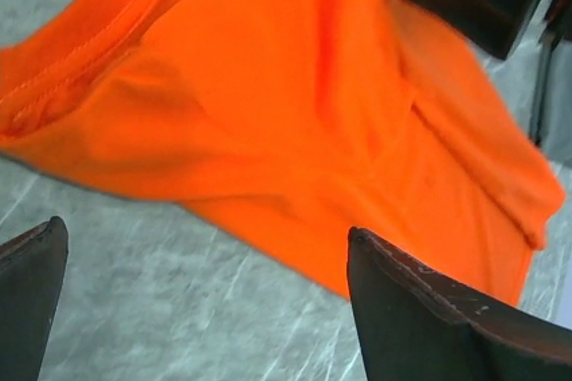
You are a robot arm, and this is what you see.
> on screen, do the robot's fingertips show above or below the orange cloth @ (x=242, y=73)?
Below.
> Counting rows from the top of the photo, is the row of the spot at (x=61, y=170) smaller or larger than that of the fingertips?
Smaller.
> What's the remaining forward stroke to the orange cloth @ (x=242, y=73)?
13.0 cm.
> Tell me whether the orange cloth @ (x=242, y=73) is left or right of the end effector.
Right.
